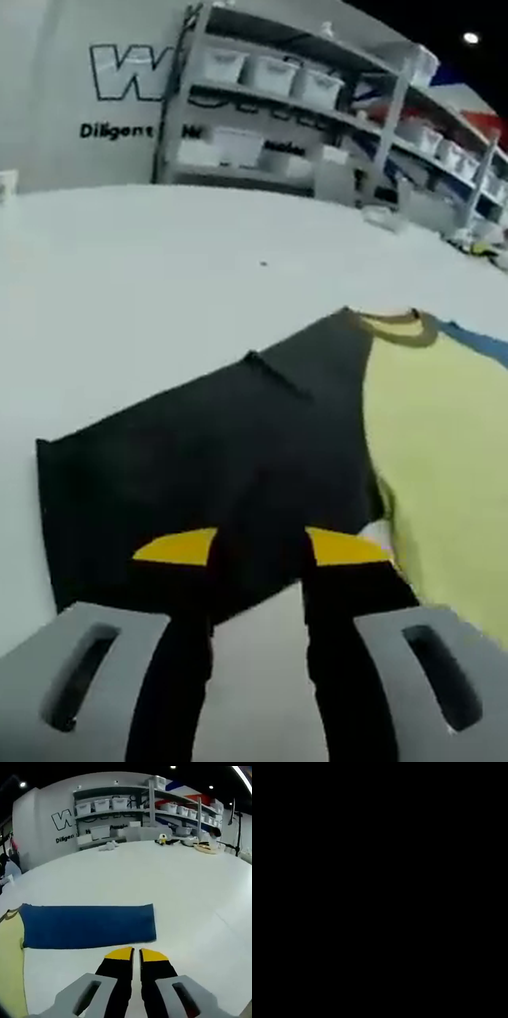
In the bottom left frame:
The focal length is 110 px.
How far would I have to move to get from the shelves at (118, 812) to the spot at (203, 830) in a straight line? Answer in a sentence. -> The 3D distance between the shelves at (118, 812) and the spot at (203, 830) comes to 260.2 centimeters.
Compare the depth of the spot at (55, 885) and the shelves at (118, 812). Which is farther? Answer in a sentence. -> Of the spot at (55, 885) and the shelves at (118, 812), the more remote from the camera is the shelves at (118, 812).
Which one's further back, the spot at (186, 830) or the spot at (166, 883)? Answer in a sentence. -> Between the spot at (166, 883) and the spot at (186, 830), the one that lies farther from the camera is the spot at (186, 830).
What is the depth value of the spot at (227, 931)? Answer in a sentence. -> In this image, the depth of the spot at (227, 931) is roughly 14.3 centimeters.
